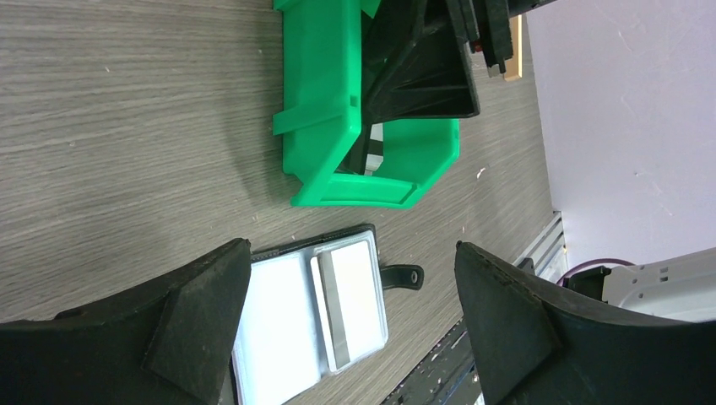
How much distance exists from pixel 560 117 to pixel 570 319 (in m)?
0.716

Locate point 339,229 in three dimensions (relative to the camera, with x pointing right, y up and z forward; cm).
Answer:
(-1.4, -2.0, 29.5)

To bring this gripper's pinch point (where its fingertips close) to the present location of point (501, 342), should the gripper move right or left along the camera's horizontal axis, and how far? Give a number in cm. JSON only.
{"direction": "right", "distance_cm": 4.3}

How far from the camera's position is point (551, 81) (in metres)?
0.664

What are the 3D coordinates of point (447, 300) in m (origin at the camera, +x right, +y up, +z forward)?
(0.101, -0.108, 0.412)

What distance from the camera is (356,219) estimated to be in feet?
1.022

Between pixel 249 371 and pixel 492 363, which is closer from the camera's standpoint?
pixel 492 363

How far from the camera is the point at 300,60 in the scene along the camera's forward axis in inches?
9.48

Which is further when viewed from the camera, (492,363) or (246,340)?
(246,340)

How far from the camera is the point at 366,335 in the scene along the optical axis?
0.936 ft

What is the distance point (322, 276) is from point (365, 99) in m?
0.125

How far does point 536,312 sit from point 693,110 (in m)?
0.696

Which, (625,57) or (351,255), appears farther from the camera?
(625,57)

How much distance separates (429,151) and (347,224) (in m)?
0.089

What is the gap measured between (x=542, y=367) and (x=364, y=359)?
254 mm

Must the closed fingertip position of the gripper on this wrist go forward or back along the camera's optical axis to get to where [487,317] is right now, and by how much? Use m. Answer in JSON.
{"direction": "back", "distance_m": 0.037}

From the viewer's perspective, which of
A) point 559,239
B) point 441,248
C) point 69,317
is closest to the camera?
point 69,317

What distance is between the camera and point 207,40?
0.222 metres

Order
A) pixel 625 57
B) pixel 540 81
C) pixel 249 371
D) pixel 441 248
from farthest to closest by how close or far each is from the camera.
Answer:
pixel 540 81
pixel 625 57
pixel 441 248
pixel 249 371

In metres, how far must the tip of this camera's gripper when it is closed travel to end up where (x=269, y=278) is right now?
0.107

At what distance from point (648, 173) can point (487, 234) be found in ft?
1.179

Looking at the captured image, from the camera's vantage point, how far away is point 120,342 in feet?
0.223

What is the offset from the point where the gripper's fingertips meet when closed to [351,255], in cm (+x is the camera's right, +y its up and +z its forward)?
(-0.2, -2.1, 12.9)

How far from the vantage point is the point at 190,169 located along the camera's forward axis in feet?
0.696

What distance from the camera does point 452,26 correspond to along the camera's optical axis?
173 millimetres

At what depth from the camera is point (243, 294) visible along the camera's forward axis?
0.462 ft

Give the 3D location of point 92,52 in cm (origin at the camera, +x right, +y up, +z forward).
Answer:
(-13.2, 7.6, 18.0)
